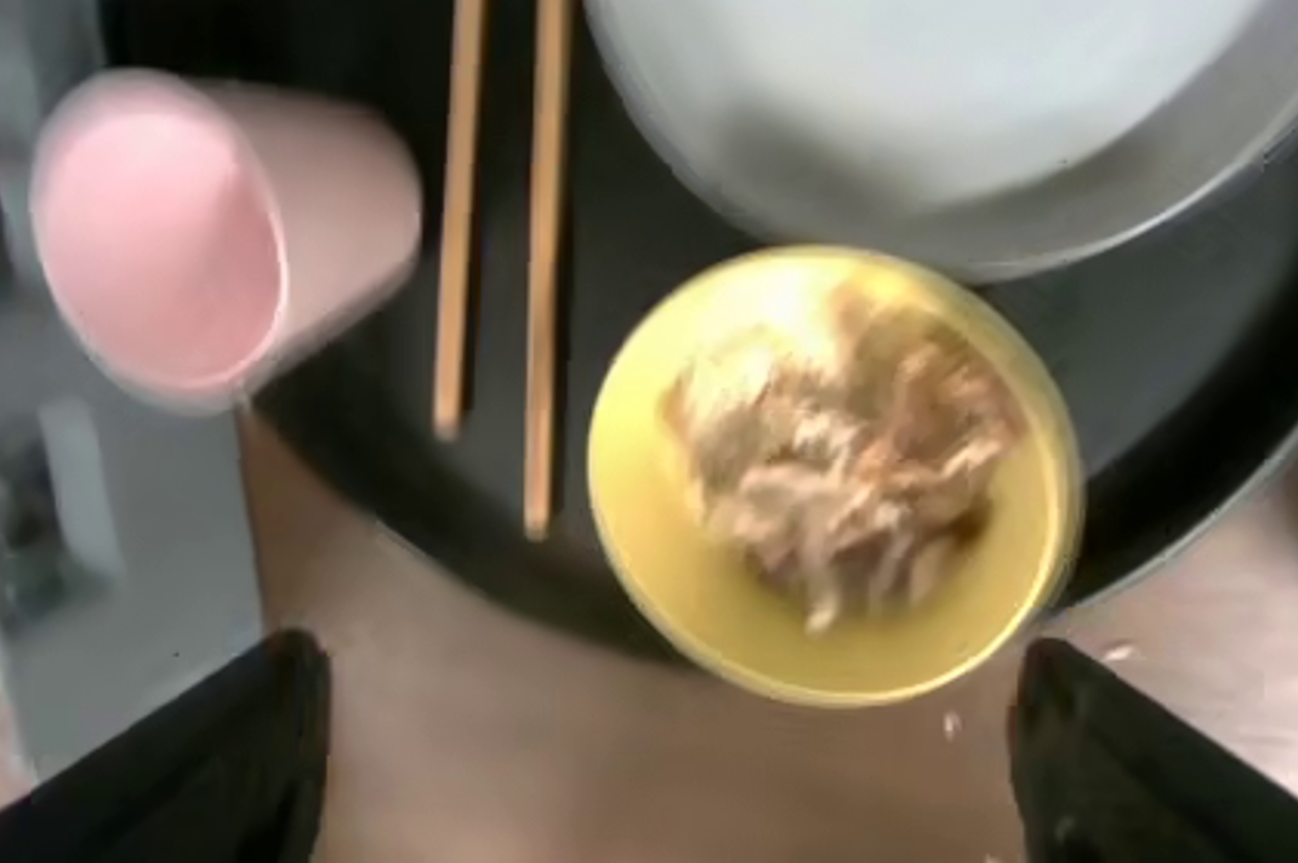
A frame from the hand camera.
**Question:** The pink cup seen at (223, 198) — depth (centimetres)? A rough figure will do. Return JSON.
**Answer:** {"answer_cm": 26}

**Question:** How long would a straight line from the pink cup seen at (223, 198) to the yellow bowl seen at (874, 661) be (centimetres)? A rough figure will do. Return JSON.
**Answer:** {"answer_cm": 20}

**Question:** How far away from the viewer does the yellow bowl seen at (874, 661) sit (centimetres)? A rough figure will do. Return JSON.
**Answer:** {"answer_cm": 25}

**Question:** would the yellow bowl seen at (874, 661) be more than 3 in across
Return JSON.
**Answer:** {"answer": true}

